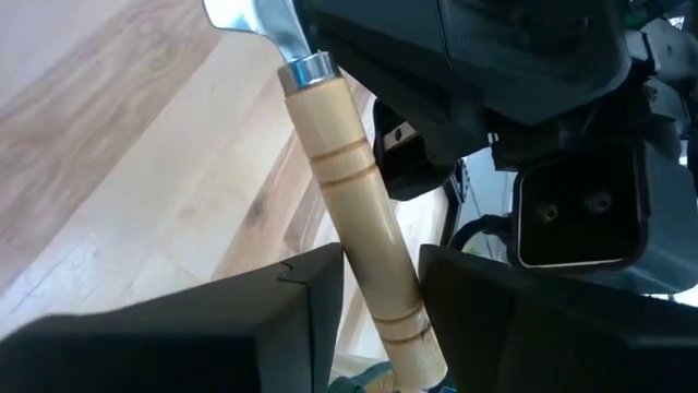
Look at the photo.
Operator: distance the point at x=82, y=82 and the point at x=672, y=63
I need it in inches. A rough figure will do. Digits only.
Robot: 9
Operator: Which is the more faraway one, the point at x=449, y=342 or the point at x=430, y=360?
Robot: point at x=430, y=360
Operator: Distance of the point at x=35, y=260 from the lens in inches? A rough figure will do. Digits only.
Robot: 6
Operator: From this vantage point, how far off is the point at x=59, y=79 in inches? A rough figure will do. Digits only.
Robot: 6
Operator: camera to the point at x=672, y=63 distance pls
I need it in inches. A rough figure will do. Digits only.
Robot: 5
